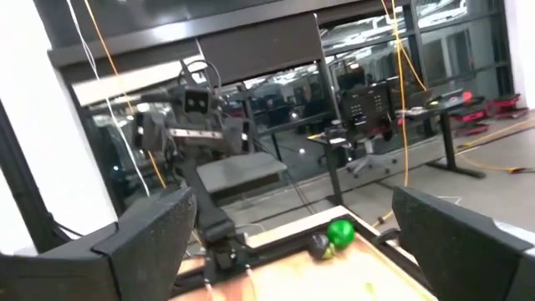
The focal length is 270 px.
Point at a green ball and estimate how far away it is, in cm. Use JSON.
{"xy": [340, 231], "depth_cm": 67.6}
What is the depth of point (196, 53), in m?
3.35
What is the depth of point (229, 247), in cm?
70.2
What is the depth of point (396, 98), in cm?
247.0
